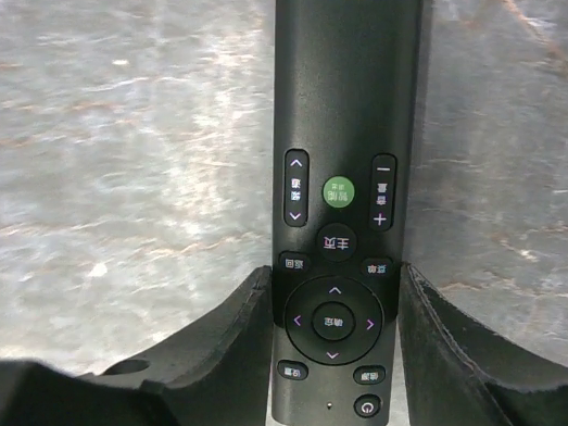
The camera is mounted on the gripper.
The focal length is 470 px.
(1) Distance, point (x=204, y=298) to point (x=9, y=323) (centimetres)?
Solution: about 8.1 centimetres
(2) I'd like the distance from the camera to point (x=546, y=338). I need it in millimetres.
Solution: about 149 millimetres
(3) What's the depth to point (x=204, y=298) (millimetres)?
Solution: about 172 millimetres
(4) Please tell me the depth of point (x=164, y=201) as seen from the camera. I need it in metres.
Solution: about 0.164 metres
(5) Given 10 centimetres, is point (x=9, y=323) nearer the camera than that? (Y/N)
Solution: N
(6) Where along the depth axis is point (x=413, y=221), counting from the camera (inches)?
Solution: about 5.8 inches
